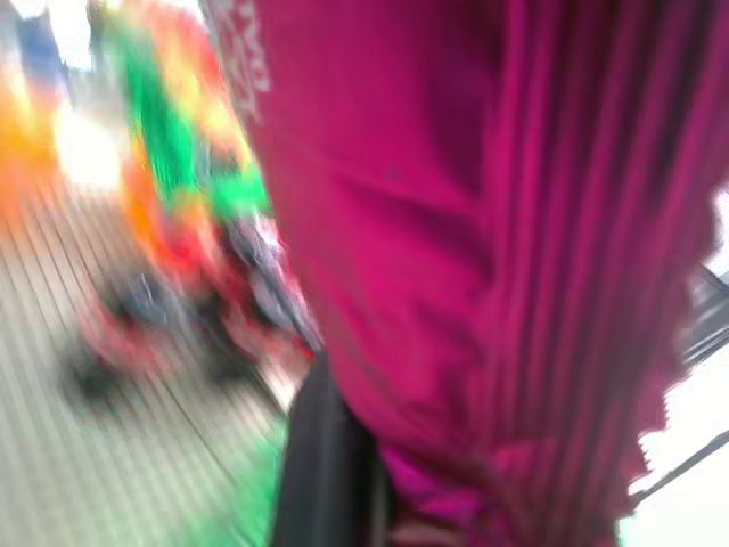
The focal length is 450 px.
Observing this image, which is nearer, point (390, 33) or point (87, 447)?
point (390, 33)

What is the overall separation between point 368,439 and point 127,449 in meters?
0.33

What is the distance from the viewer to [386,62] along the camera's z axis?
0.161 feet

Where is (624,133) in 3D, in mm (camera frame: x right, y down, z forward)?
(26, -14, 44)

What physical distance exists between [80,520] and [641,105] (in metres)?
0.35

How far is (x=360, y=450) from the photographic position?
0.06 meters

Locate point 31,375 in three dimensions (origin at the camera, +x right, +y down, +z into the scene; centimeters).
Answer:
(-23.5, 7.4, 31.6)

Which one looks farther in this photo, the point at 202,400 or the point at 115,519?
the point at 202,400

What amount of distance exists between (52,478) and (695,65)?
14.30 inches

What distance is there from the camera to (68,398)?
0.32m

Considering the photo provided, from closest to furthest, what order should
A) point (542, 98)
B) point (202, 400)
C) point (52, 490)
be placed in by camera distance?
1. point (542, 98)
2. point (52, 490)
3. point (202, 400)

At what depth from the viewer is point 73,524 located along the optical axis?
27.1 centimetres

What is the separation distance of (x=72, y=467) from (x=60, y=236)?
0.23 meters

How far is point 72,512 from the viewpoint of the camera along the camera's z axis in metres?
0.28

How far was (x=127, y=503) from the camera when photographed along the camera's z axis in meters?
0.30

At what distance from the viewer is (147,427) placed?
34.7cm

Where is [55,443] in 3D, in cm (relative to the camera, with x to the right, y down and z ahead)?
(-20.4, 11.5, 29.6)

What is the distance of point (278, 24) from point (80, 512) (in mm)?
334

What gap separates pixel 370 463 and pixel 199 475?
337 mm

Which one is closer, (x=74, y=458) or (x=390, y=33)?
(x=390, y=33)

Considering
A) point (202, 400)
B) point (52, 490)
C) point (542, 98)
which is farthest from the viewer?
point (202, 400)

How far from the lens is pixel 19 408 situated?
29.7 centimetres

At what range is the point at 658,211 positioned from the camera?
4.6cm
